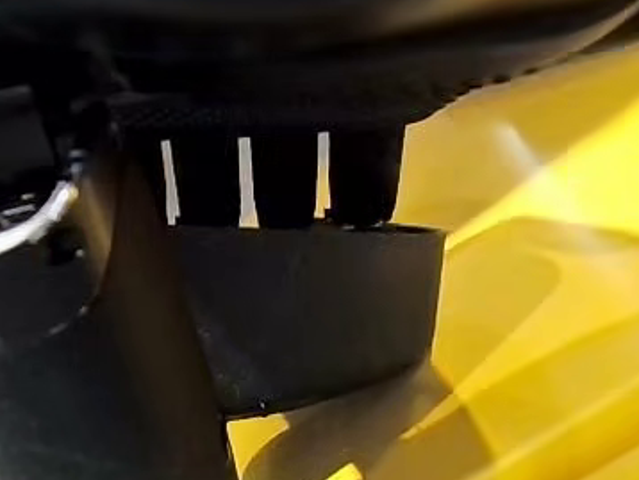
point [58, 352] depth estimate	5.7 cm
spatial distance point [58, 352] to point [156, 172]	3.5 cm
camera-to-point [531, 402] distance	11.9 cm
